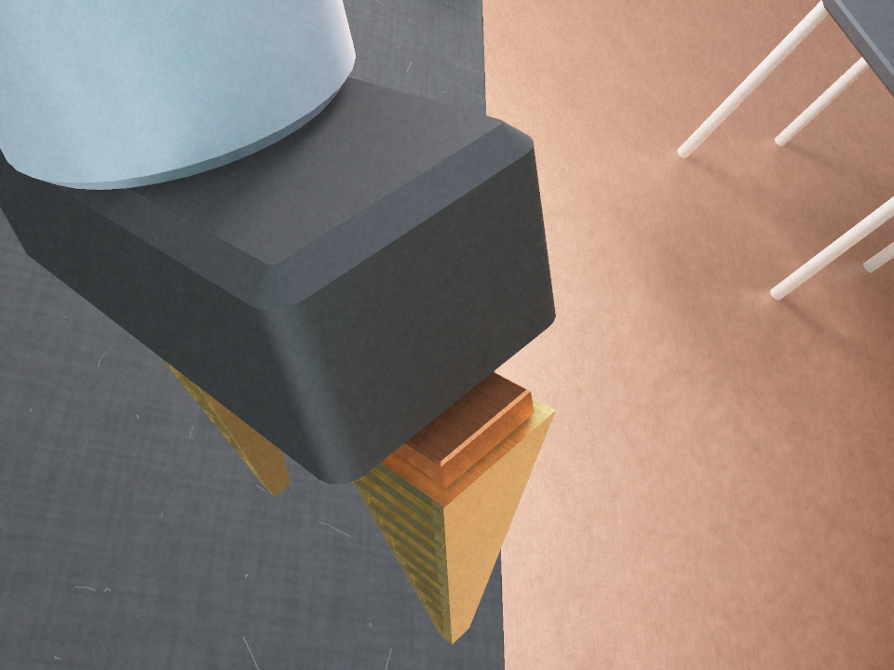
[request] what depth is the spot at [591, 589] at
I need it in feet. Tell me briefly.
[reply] The depth is 4.3 feet.
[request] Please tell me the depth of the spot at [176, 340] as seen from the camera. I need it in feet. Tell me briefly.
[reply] Its depth is about 0.5 feet.
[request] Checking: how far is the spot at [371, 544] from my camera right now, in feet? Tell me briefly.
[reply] I'd say 1.7 feet.
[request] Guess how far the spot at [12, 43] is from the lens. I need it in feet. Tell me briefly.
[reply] It's about 0.4 feet away.
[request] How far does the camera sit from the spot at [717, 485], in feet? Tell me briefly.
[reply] 5.1 feet from the camera.
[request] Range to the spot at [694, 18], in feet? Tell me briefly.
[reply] 7.8 feet, roughly.
